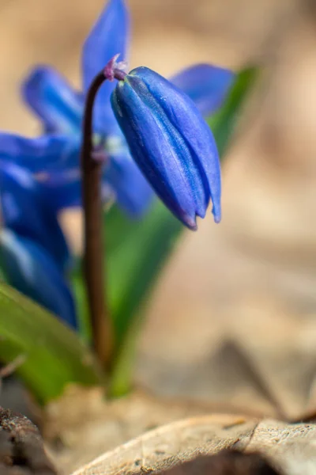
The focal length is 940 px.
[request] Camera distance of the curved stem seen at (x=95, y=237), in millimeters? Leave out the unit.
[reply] 87
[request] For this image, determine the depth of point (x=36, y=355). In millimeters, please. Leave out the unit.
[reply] 89
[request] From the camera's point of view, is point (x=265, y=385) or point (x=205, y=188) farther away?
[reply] point (x=265, y=385)
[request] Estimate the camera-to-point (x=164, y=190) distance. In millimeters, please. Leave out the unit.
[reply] 74
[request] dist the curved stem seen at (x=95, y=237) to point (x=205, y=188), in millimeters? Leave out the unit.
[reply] 16
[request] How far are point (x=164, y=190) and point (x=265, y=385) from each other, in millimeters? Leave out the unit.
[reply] 36
